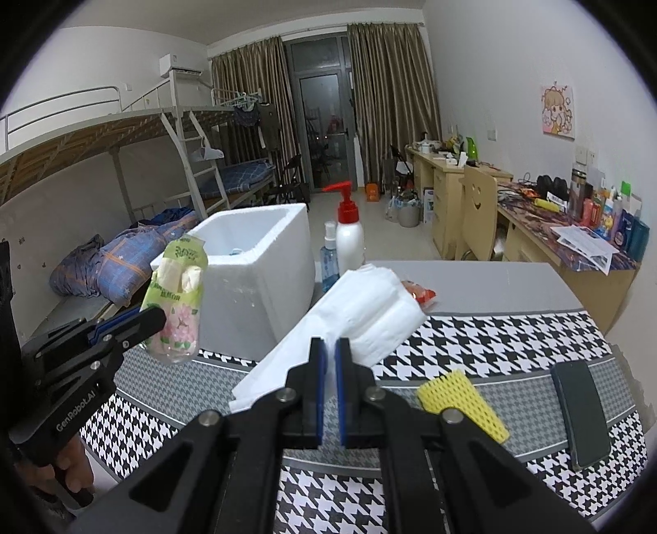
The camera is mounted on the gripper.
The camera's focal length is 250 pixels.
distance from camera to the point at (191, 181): 1.5 meters
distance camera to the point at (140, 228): 1.2 meters
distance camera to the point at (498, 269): 0.4 meters
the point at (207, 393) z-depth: 0.3 meters
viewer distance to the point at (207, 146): 1.7 meters
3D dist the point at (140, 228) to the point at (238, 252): 1.4 meters
